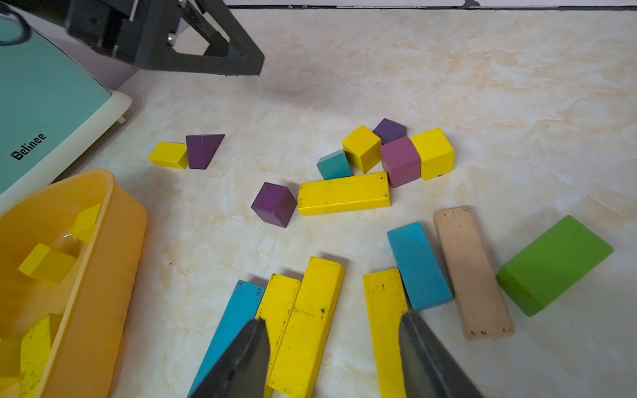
I'd like the distance from the camera to the spot at <110, 268>. Give it in millimeters.
Answer:
~274mm.
Looking at this photo, would you say the spot at <106, 228> is nearer to the camera than the spot at <417, 16>? Return a boolean.
Answer:
True
does the spot at <132, 193> sit closer to the lens than the spot at <574, 70> does
Return a boolean.
Answer:
False
Measure the straight-line distance from the spot at <106, 228> to the spot at <574, 70>. Give it in millimeters.
Answer:
~502mm.
Taking depth into account, what's the distance between the spot at <132, 193> and the spot at <417, 16>? Give it in millimeters.
Answer:
~483mm.
As seen in the photo, which lies farther from the camera: the spot at <286, 48> or the spot at <287, 114>?
Answer:
The spot at <286, 48>.
Determine the distance from the spot at <287, 114> to the spot at <110, 268>. Give it in millimeters.
Answer:
~249mm.
